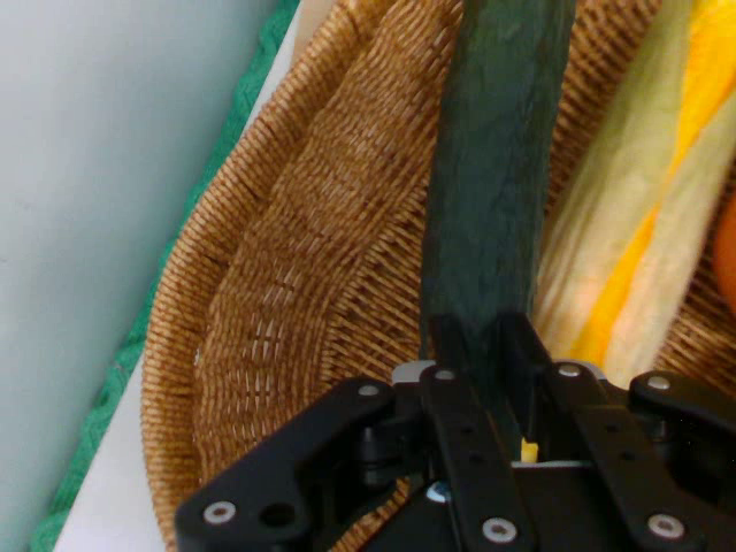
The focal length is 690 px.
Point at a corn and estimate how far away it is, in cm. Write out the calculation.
Position in the image: (627, 229)
Opposite edges: (587, 152), (713, 208)
Size in pixels = sqrt((713 - 587)^2 + (208 - 152)^2) = 138 px
Actual size: about 4.5 cm
Distance = focal length * actual size / size in pixels = 690 * 4.5 / 138 = 22.5 cm
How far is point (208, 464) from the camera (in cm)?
26.2
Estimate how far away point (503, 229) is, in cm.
19.4
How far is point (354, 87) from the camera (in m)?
0.26
